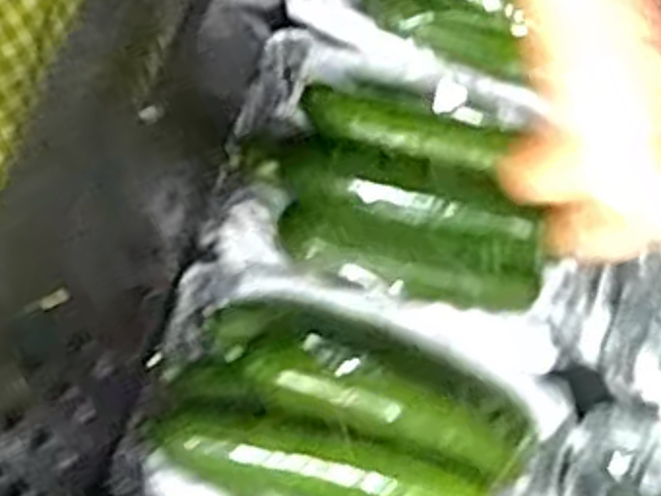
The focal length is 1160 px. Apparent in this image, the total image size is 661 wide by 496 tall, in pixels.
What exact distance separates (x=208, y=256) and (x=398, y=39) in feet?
0.43

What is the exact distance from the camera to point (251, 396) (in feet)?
1.50

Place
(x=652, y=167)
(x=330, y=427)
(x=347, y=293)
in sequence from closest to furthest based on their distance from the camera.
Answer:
(x=652, y=167)
(x=330, y=427)
(x=347, y=293)

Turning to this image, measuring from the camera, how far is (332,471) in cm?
44.4

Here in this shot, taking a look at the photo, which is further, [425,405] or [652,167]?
[425,405]

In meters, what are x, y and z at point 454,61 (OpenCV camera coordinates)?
(0.057, -0.086, 0.536)

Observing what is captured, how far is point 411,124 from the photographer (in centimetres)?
48.6

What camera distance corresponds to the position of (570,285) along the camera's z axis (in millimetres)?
520

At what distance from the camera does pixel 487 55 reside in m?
0.53

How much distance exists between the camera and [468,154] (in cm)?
47.6

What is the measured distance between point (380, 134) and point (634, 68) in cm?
28.2

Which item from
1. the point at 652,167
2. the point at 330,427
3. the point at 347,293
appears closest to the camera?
the point at 652,167

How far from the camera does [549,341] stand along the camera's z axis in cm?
50.6

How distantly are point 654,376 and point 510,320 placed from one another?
6.7 cm

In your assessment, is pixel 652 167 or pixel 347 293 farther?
pixel 347 293

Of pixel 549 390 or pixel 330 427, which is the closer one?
pixel 330 427

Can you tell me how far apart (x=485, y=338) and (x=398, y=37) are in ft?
0.47

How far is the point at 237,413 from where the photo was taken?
1.501 feet

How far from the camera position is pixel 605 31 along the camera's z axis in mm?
204

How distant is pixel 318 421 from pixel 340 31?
0.19m

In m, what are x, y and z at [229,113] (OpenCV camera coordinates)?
(-0.046, -0.061, 0.537)

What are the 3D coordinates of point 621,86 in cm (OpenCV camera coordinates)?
(5.2, -2.9, 20.6)

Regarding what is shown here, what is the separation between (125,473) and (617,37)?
34.3 cm
